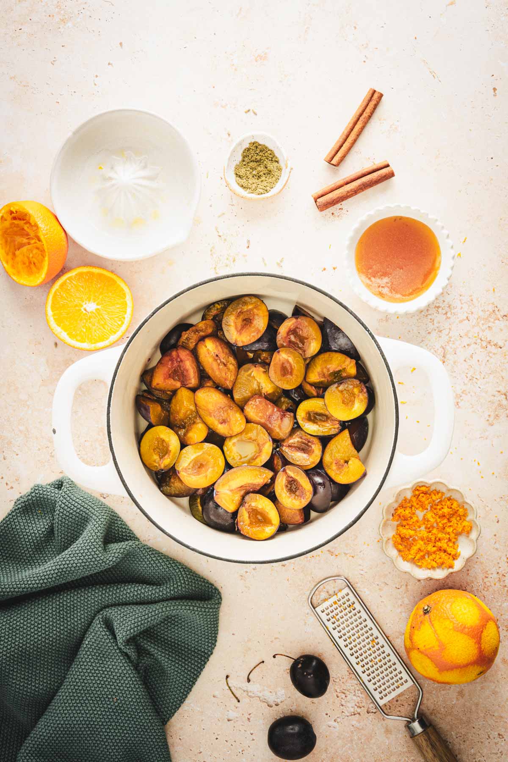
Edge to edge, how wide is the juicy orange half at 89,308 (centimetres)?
About 7.4 cm.

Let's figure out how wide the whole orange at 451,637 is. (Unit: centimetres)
Somewhere near 7.8 cm.

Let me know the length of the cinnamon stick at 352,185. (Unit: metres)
It's about 0.073 m long.

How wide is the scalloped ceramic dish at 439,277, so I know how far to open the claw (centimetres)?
Close to 9.2 cm.

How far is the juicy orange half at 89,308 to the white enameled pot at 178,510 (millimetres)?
Best guess: 189 mm.

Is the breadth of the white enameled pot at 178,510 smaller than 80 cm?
Yes.

